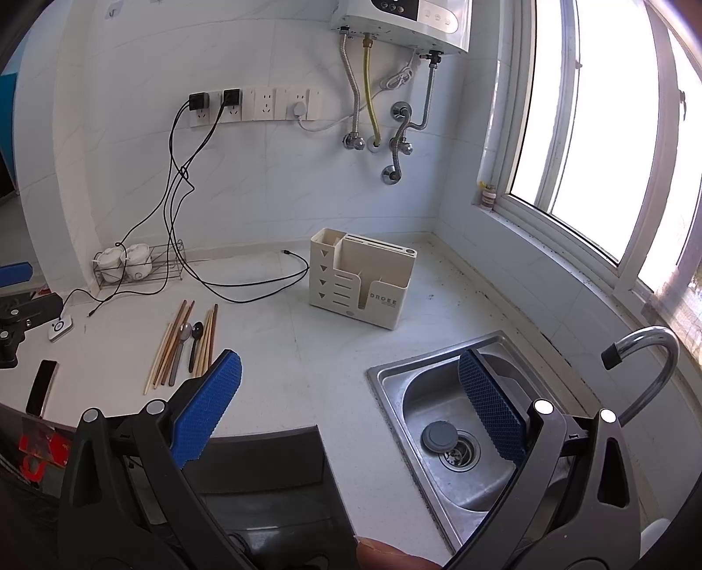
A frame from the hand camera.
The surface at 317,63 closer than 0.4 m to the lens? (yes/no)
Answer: no
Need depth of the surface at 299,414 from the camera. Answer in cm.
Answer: 40.1 cm
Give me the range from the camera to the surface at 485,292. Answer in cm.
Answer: 73.6 cm
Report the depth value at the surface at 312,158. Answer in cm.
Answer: 70.0 cm
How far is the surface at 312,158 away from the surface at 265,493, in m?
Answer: 1.235 m
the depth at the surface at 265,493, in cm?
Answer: 78.8 cm
